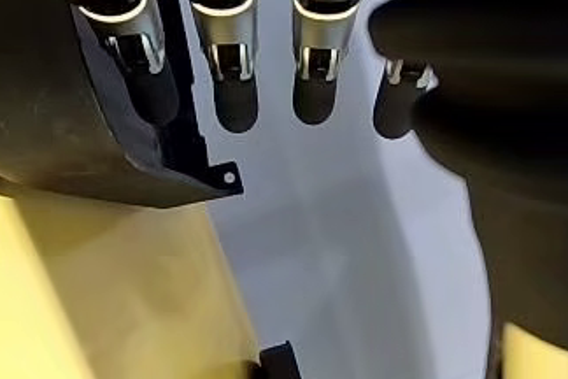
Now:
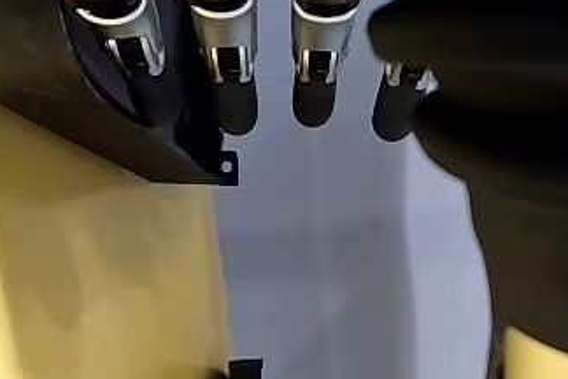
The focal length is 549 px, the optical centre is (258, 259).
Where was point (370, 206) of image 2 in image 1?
[349, 168]
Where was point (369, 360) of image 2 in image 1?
[378, 314]
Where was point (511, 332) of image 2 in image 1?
on the gripper
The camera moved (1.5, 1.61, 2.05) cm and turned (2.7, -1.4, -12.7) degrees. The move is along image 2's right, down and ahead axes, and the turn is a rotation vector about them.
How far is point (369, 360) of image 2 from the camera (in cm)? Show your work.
Match in image 1: (378, 314)
Lens distortion: small
With the camera's turn undone = (378, 314) rotated by (-2.7, 1.4, 12.7) degrees = (375, 367)
Parallax in y = 367 - 360 = 7 px, too small to triangulate
Estimated depth ≈ 90.2 cm
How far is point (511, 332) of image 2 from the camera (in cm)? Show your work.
Match in image 1: it moves with the camera, so can't triangulate
Estimated depth ≈ 6.2 cm
